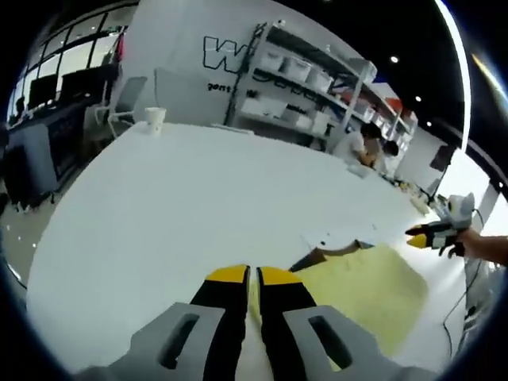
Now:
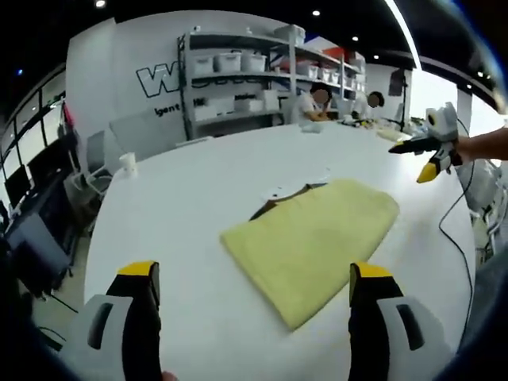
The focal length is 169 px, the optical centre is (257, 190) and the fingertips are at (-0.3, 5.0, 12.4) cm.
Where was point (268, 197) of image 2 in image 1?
[315, 243]
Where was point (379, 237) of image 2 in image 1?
[408, 328]
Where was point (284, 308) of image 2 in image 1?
out of view
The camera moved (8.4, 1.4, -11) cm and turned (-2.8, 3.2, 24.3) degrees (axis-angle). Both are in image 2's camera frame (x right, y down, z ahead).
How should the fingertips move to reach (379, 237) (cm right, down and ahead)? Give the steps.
In image 1: (408, 328)
Lens distortion: too large to triangulate
Estimated depth ~ 24.9 cm
Right of the camera ~ 23.1 cm
Down from the camera ~ 9.0 cm
From the fingertips = (right, down, depth) - fingertips = (23.1, 9.0, 24.9) - (-0.3, 5.0, 12.4) = (23.4, 4.0, 12.5) cm
If I closed now, would that point be between the fingertips? no
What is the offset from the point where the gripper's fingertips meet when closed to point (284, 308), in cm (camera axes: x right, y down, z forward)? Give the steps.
In image 1: out of view, so can't triangulate
Estimated depth ~ 16.7 cm
Right of the camera ~ 3.4 cm
Down from the camera ~ 14.4 cm
From the fingertips = (right, down, depth) - fingertips = (3.4, 14.4, 16.7) - (-0.3, 5.0, 12.4) = (3.7, 9.4, 4.3) cm
If I closed now, would that point be between the fingertips? no
